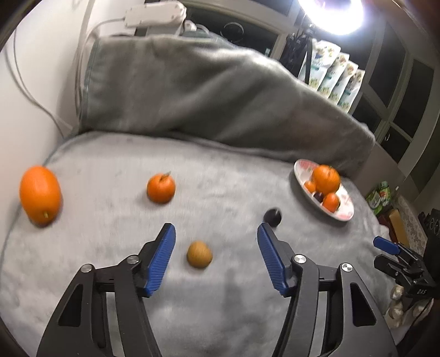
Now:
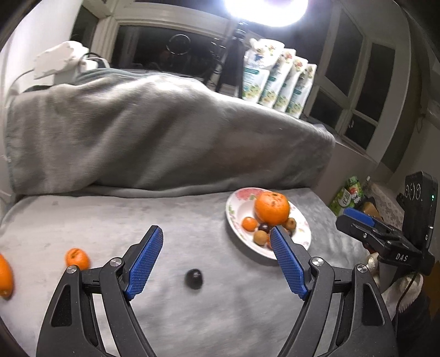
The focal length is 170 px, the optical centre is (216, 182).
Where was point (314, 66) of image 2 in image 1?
[363, 72]
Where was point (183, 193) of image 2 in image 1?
[254, 154]
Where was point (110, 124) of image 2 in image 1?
[212, 77]
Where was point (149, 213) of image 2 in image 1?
[229, 162]
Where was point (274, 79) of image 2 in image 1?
[329, 77]
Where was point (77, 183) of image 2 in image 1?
[162, 123]
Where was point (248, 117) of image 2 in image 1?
[316, 101]
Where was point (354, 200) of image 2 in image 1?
[382, 203]
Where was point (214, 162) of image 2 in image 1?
[285, 132]
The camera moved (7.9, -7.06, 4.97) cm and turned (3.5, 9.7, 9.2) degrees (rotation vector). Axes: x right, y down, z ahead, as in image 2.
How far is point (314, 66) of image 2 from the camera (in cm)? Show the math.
Same point in image 1: (363, 72)
Lens distortion: too large to triangulate
Estimated depth ≈ 40.6 cm
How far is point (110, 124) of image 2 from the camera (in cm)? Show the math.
Same point in image 1: (212, 77)
Lens distortion: too large to triangulate
Estimated depth ≈ 20.2 cm
